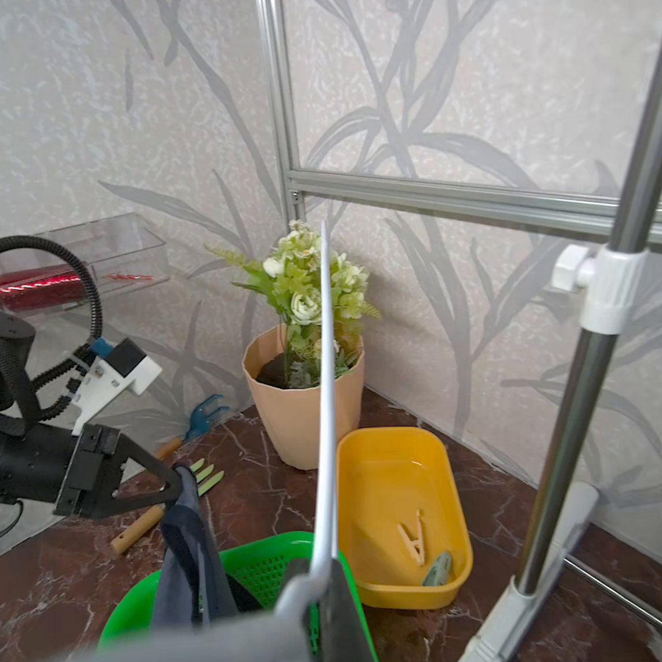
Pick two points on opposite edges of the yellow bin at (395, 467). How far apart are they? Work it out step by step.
Actual size ≈ 24.6 cm
Opposite edges: (399, 427), (408, 608)
Apparent size = sqrt((408 - 399)^2 + (608 - 427)^2) = 181 px
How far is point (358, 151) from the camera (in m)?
0.637
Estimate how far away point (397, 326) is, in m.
0.722
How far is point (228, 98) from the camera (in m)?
0.663
